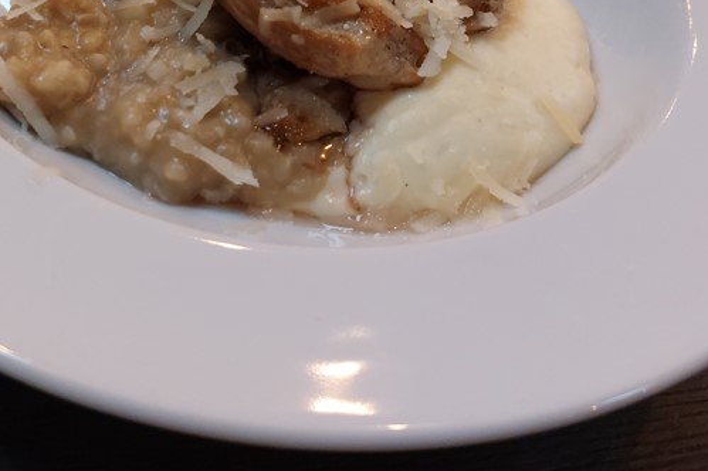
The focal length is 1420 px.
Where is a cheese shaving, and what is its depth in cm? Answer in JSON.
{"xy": [213, 159], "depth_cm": 36.3}
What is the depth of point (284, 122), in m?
0.380
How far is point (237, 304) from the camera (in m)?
0.312
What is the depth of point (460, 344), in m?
0.309
